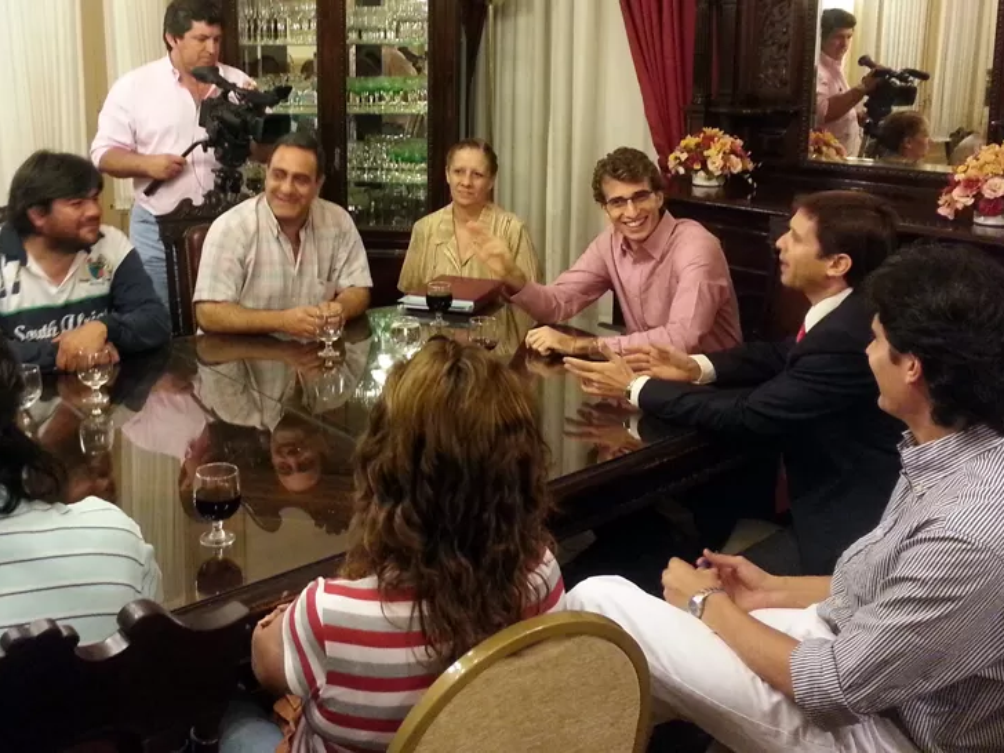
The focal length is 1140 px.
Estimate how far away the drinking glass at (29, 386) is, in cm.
205.1
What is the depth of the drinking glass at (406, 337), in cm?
268.9
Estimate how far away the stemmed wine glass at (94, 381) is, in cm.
227.5
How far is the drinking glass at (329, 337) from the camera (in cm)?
264.5
